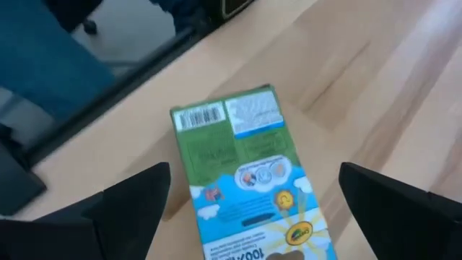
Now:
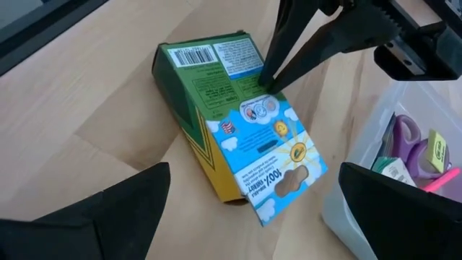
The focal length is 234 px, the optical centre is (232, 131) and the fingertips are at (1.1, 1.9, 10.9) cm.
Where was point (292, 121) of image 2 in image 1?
[302, 193]
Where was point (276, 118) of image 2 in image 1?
[281, 187]
